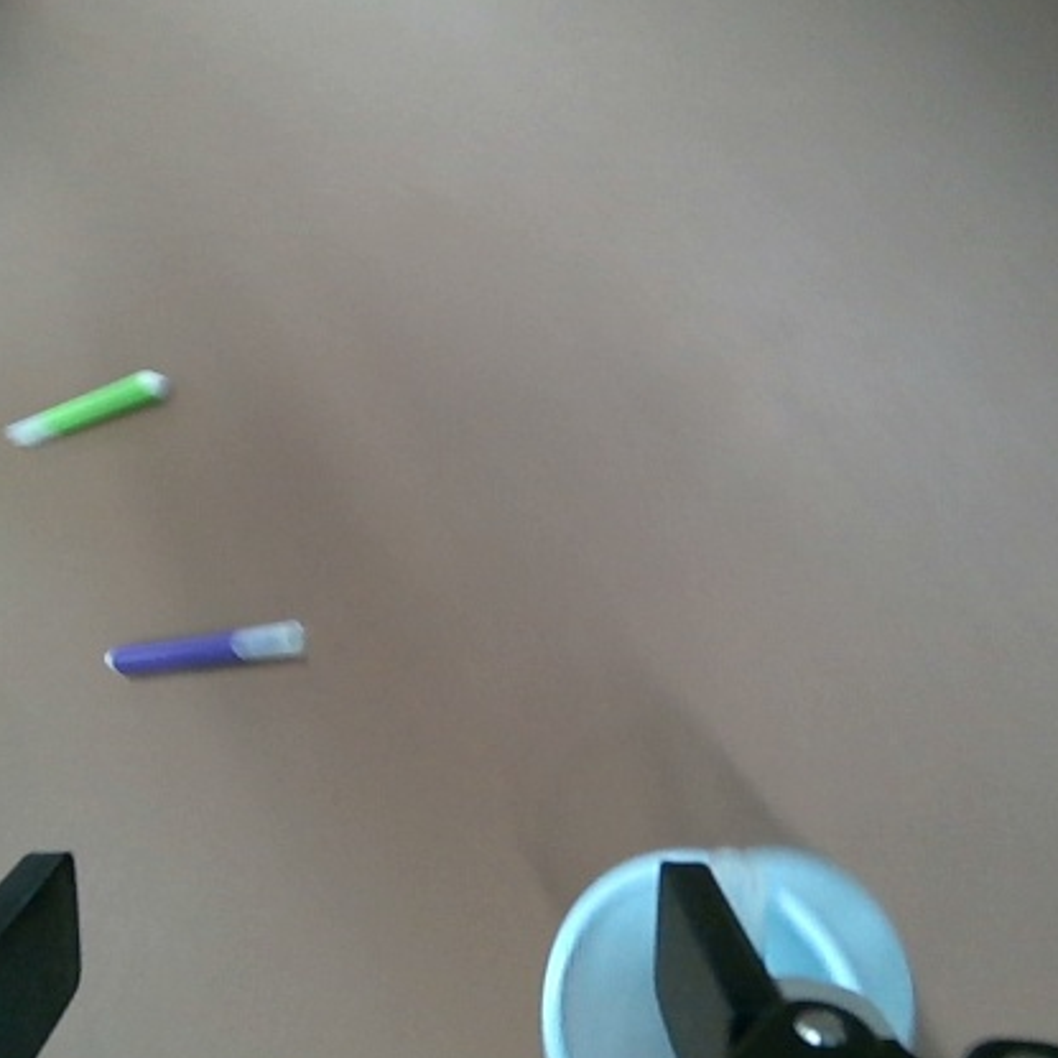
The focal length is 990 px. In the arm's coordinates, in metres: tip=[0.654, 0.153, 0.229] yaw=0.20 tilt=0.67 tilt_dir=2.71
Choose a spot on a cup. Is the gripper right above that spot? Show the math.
Cup: pixel (602, 1018)
Going straight down, the gripper lands at: (750, 824)
Gap right in the picture ≈ -0.030 m
Gap up in the picture ≈ -0.053 m
Picture right, in the arm's axes = (cos(yaw), sin(yaw)) = (cos(0.20), sin(0.20)) = (0.980, 0.199)
Picture up, in the arm's axes = (-sin(yaw), cos(yaw)) = (-0.199, 0.980)
Move = gap right × picture right + gap up × picture up = -0.030 × (0.980, 0.199) + (-0.053) × (-0.199, 0.980) = (-0.019, -0.058) m
Target = tip + move = (0.654, 0.153) + (-0.019, -0.058) = (0.635, 0.095) m
Distance to move = √((-0.019)² + (-0.058)²) = 0.061 m
Lined up (within 0.02 m)? 0.061 ≥ 0.02, so no
